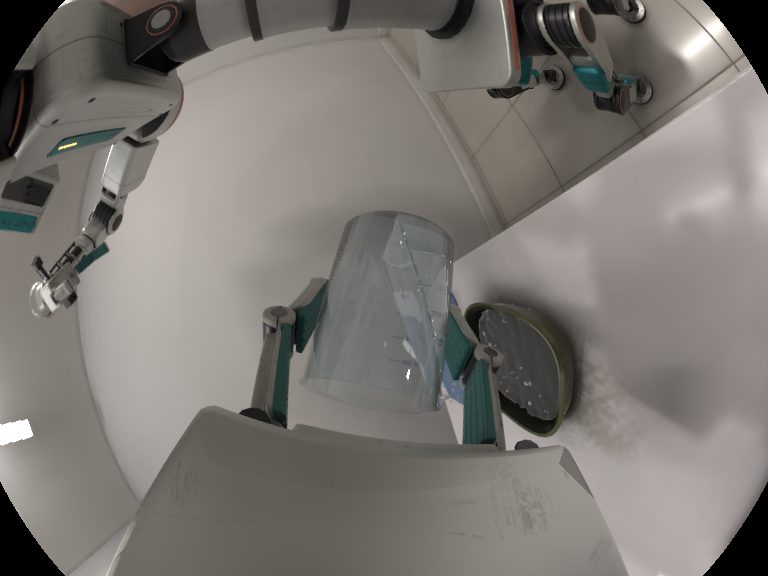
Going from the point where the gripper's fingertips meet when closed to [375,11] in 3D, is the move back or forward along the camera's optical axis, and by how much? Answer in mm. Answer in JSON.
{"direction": "forward", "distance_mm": 62}

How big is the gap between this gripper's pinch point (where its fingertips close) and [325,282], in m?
0.05

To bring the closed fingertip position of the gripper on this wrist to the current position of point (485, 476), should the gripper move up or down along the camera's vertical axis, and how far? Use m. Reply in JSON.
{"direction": "down", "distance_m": 0.021}

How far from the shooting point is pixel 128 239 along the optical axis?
88.7cm

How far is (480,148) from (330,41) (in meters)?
1.44

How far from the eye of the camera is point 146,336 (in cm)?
84.7

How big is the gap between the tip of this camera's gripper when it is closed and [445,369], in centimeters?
22.3

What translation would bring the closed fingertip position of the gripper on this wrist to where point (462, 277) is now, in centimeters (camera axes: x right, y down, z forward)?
(7.2, -2.9, 6.1)

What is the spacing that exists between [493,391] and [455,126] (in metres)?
1.51

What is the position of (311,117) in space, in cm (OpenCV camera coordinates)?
(-38.6, -90.7, 113.5)

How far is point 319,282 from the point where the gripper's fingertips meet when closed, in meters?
0.05

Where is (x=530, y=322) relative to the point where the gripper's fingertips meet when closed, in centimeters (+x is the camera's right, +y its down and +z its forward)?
(8.1, 0.0, -4.4)

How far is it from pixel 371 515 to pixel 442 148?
144.7 centimetres

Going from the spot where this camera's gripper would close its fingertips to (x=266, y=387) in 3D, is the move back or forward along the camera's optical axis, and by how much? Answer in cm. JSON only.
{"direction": "back", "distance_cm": 9.0}

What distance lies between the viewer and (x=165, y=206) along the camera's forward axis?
37.35 inches

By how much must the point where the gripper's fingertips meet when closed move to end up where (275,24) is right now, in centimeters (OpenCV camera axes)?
(-16.1, -40.9, 4.4)

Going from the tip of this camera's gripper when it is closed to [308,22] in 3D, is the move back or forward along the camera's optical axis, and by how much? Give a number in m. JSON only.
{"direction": "forward", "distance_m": 0.064}

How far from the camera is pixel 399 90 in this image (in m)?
1.25

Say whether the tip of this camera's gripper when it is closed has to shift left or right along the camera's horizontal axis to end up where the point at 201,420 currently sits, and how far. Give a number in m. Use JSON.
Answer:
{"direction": "left", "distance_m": 0.038}

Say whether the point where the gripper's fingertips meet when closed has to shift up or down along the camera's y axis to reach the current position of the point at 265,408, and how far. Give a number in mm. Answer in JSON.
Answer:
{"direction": "down", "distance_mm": 19}
